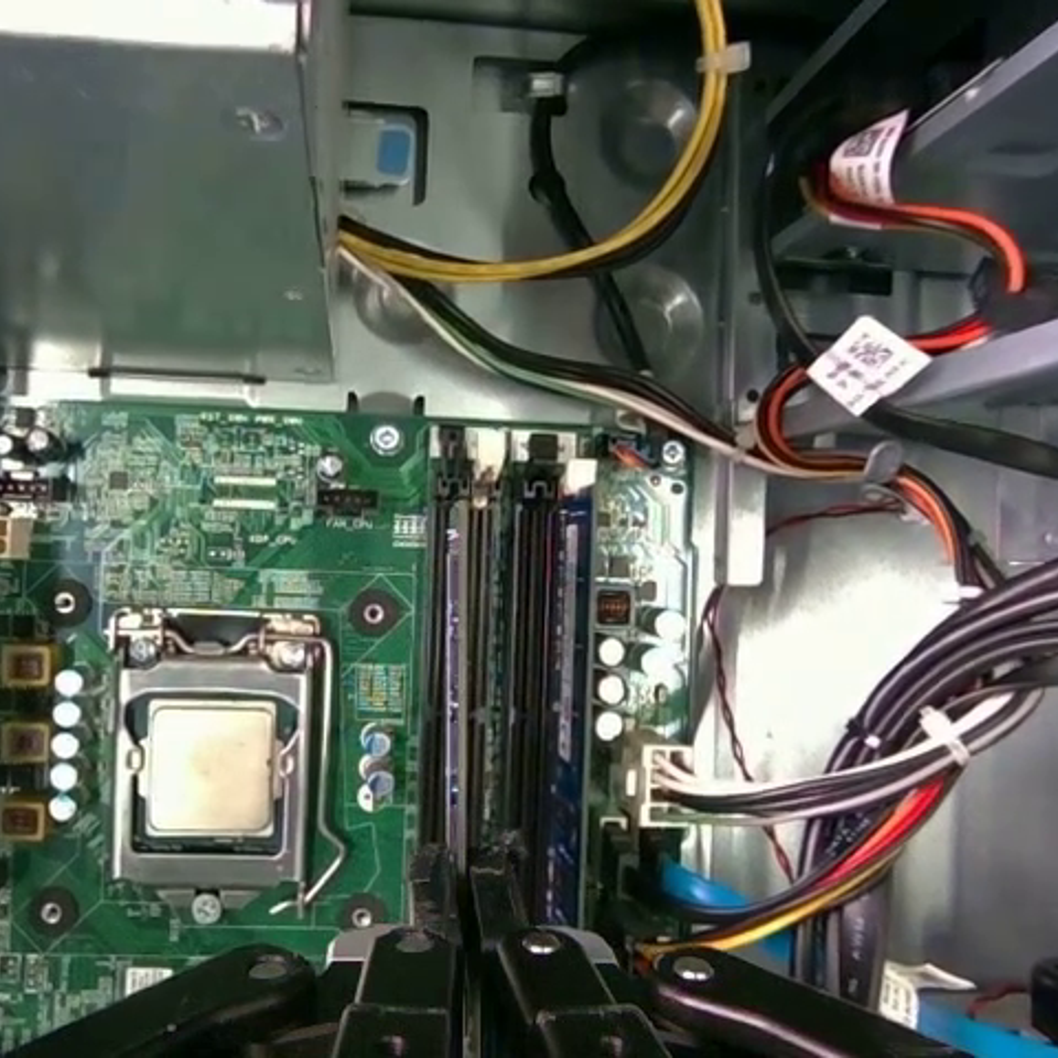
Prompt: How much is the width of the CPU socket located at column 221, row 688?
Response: About 0.047 meters across.

